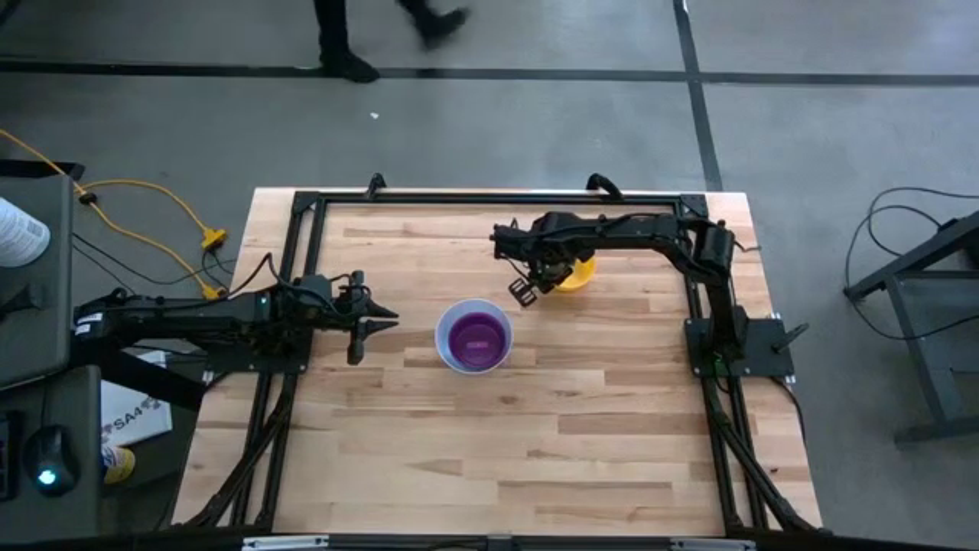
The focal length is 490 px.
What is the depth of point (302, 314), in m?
0.854
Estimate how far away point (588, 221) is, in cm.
80.1
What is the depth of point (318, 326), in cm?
90.8
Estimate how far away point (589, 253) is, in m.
0.990
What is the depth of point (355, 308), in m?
0.874
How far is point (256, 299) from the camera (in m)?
0.858
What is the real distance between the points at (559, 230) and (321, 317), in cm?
46.0
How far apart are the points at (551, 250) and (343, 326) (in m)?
0.420
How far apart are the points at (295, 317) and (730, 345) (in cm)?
80.3
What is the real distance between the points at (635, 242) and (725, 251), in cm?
12.9
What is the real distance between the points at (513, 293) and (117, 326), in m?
0.675
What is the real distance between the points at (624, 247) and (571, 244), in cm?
8.6
